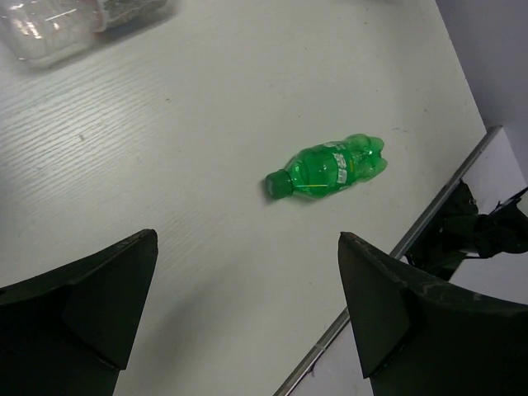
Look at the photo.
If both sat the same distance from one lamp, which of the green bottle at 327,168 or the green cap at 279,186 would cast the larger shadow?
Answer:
The green bottle
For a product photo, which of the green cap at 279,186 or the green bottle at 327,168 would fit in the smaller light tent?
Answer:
The green cap
